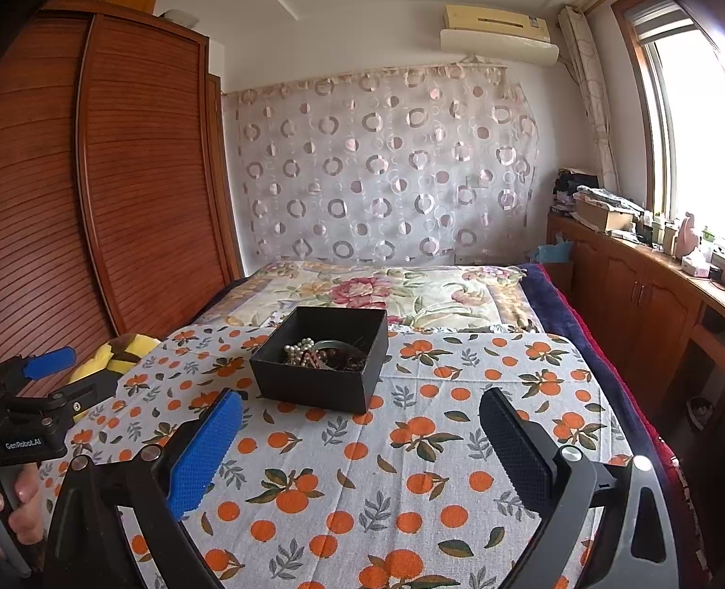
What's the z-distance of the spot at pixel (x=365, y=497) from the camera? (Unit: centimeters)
19.7 centimeters.
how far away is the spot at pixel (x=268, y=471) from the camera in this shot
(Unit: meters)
0.223 meters.
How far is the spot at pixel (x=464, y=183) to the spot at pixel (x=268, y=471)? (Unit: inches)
84.1 inches.
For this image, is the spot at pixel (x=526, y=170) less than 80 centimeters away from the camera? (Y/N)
N.
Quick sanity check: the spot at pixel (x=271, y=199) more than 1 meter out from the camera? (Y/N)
Y.
